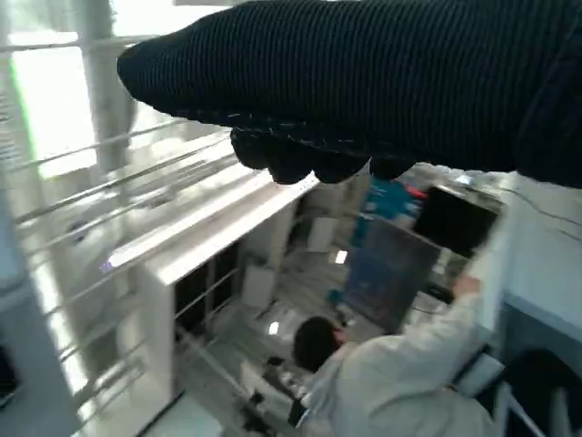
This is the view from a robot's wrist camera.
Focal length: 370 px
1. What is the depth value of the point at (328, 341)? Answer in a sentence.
The point at (328, 341) sits about 1.28 metres away.
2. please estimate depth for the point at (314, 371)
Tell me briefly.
Maybe 1.26 metres.
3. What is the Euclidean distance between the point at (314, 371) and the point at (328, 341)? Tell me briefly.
Estimated: 0.11 metres.
